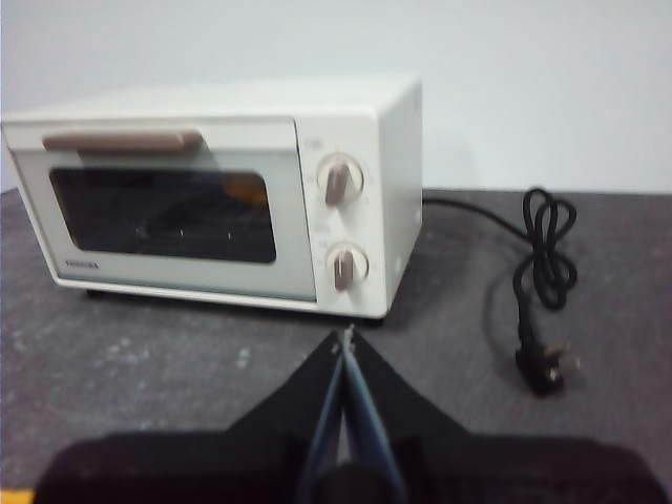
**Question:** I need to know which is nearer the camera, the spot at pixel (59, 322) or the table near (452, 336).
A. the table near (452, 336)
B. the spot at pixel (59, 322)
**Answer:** A. the table near (452, 336)

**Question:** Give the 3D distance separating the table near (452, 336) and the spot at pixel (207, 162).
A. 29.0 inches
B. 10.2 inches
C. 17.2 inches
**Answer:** B. 10.2 inches

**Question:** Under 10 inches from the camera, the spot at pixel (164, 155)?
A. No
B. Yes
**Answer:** A. No

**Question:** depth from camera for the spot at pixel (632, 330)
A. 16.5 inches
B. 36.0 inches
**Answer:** A. 16.5 inches

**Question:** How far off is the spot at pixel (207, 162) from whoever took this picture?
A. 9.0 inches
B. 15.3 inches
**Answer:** B. 15.3 inches

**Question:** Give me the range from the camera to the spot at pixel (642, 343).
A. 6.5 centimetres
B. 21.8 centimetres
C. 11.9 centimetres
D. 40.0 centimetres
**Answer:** D. 40.0 centimetres

